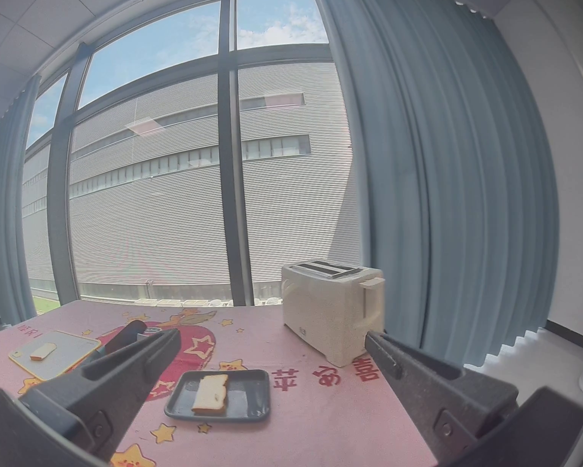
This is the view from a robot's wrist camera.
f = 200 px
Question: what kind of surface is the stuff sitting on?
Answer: a pink table covering with stars and writing

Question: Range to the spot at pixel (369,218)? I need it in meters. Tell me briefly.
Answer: It's about 0.751 m away.

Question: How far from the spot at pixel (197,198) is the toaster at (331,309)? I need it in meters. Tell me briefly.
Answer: Around 0.888 m, point to point.

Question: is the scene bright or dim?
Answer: bright, lit by daylight

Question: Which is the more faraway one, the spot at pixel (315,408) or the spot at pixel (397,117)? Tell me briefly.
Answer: The spot at pixel (397,117) is more distant.

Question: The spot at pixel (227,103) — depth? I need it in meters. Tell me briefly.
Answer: Estimated at 0.825 m.

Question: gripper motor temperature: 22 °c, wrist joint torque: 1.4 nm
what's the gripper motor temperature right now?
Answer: 22 °c

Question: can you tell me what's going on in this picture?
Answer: a gripper is reaching over a table with a cream toaster, a slice of bread on a dark tray and another piece on a light board, in front of a big window with blue curtains.

